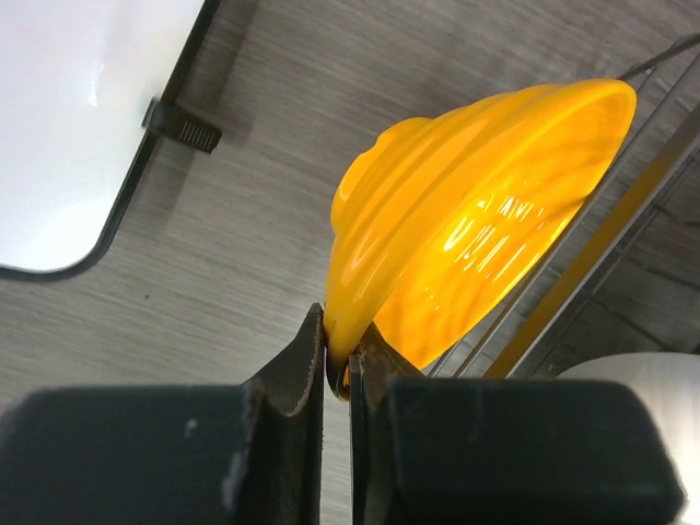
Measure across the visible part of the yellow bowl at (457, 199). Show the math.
Real size ≈ 8.8 cm
Edges: (328, 339), (560, 85)
Size in the image = sqrt((560 - 328)^2 + (339 - 85)^2) = 344 px
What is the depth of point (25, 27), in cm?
14.3
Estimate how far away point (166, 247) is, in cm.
23.3
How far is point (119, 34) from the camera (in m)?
0.160
